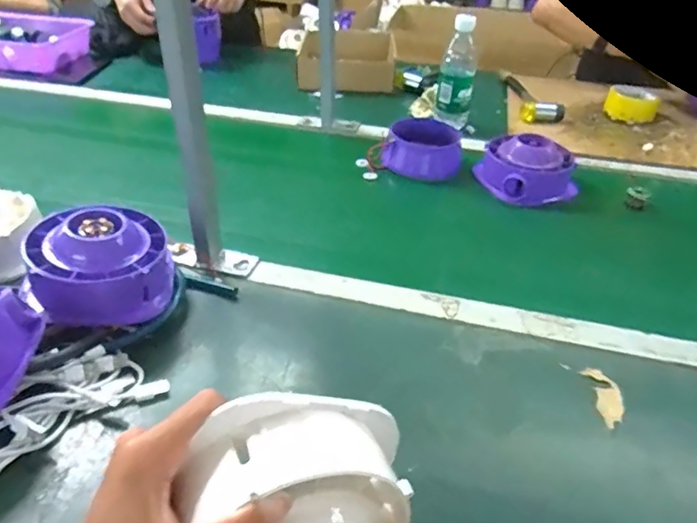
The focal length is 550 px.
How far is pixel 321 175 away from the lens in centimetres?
82.1

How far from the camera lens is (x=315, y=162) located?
2.761 feet

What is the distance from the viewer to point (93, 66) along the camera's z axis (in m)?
1.268

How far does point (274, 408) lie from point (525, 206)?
60.8cm

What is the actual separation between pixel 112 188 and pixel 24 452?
0.481 m

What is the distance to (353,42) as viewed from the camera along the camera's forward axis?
3.959 feet

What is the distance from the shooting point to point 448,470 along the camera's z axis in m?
0.431

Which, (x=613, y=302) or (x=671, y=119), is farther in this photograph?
(x=671, y=119)

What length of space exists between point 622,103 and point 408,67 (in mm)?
417

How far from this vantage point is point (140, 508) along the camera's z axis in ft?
0.864

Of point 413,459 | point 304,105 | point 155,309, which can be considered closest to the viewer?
point 413,459

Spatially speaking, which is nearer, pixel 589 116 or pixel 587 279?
pixel 587 279

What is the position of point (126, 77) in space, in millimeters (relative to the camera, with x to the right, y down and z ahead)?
(-485, -403, 1204)

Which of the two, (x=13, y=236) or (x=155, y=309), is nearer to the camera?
(x=155, y=309)

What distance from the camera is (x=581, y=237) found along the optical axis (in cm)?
78.1

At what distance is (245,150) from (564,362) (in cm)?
51.2

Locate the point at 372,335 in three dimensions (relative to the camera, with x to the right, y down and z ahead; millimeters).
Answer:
(24, 75, 554)

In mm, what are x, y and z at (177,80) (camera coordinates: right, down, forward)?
(-157, -166, 506)

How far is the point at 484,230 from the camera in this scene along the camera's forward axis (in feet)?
2.622

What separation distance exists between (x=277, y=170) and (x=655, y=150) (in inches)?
24.15

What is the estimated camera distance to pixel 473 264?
2.511ft

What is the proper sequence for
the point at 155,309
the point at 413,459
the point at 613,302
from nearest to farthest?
the point at 413,459
the point at 155,309
the point at 613,302
